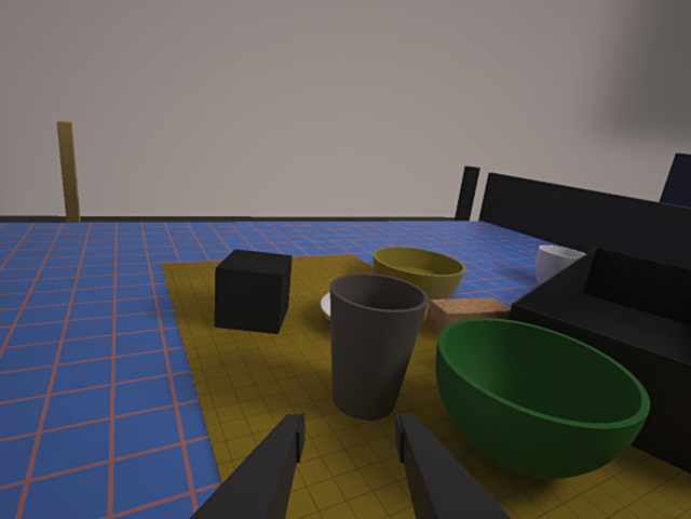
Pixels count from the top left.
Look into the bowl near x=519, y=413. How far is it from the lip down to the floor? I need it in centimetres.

5.9

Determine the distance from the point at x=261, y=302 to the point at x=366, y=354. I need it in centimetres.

14.2

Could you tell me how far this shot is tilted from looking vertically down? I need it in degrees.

73

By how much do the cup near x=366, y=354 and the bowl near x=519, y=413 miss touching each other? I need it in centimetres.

1.3

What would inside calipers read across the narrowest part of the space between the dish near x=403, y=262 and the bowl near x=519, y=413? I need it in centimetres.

17.5

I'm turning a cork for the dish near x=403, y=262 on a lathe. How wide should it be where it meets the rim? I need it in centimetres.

11.5

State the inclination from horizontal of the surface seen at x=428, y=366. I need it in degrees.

0

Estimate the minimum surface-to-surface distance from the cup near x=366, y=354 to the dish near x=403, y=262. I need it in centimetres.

18.3

